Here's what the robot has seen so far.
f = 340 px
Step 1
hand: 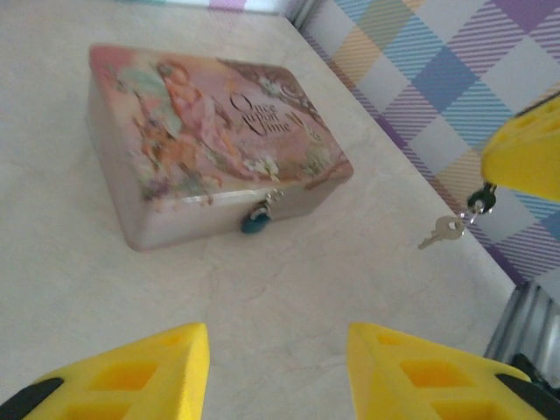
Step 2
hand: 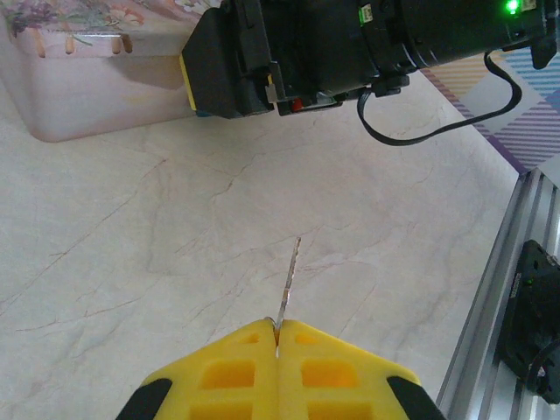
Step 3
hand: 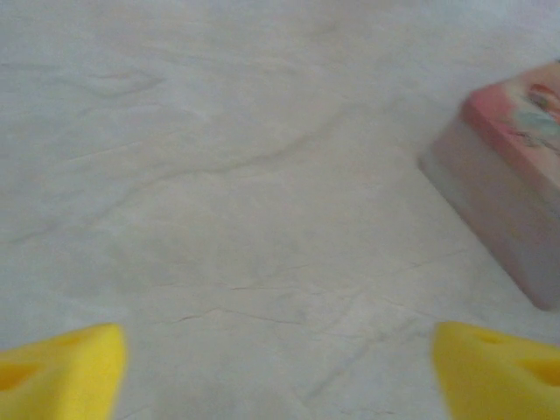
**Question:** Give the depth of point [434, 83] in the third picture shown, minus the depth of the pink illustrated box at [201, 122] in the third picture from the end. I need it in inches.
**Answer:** 4 inches

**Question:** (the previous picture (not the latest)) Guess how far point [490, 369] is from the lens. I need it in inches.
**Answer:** 12 inches

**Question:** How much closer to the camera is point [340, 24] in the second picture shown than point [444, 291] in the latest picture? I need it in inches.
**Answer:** 5 inches

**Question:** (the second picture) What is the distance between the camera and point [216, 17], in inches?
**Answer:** 7 inches

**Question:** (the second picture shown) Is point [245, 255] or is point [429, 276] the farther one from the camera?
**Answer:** Point [429, 276]

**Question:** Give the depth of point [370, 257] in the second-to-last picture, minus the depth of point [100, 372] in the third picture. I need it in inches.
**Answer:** 9 inches

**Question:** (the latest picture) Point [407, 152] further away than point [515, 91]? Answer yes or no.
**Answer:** Yes

